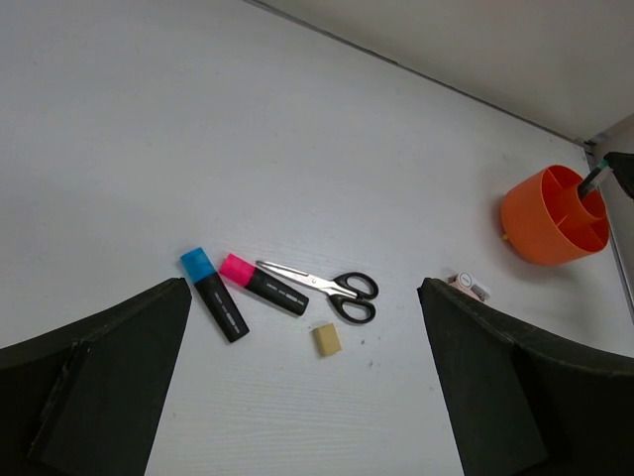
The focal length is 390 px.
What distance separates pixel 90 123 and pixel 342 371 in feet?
1.288

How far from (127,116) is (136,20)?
150 millimetres

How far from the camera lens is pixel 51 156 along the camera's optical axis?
1.289 ft

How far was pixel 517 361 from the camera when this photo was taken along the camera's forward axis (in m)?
0.079

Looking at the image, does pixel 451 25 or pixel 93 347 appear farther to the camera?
pixel 451 25

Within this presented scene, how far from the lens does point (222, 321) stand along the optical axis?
0.394 metres

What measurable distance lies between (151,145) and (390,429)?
0.425m

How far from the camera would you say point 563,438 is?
66 millimetres

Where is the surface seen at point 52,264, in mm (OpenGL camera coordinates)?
(-251, -19, -360)

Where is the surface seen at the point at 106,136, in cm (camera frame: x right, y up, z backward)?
(-23.5, 11.8, -42.4)

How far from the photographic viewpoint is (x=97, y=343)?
8.8cm

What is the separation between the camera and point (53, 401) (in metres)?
0.074

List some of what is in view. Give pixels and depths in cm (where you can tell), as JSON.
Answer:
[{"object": "blue marker", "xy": [213, 293], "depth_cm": 39.6}, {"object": "sharpener", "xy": [470, 289]}]

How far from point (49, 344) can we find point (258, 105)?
1.606 feet

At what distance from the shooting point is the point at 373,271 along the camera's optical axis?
50.6 cm

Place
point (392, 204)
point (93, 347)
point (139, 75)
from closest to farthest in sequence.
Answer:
point (93, 347), point (139, 75), point (392, 204)

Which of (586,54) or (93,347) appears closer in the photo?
(93,347)

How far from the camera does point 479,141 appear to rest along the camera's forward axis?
27.79 inches
